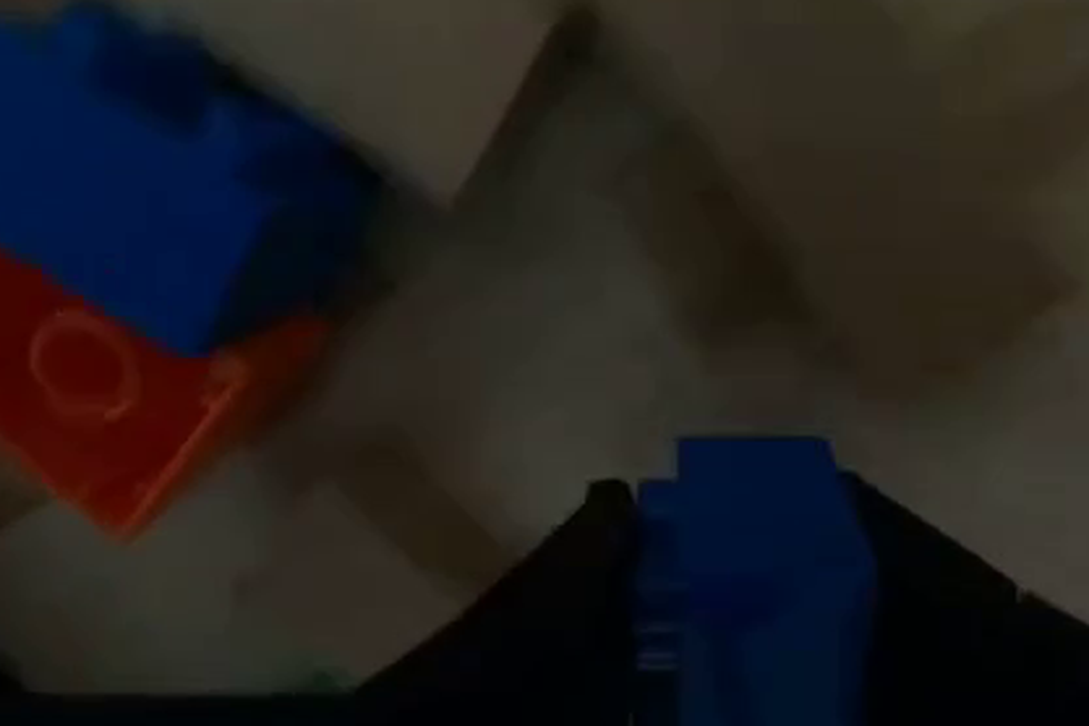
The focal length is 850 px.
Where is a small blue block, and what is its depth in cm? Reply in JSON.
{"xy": [110, 157], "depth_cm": 8.1}
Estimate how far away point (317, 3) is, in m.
0.090
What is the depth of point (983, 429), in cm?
11.5
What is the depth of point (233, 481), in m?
0.126
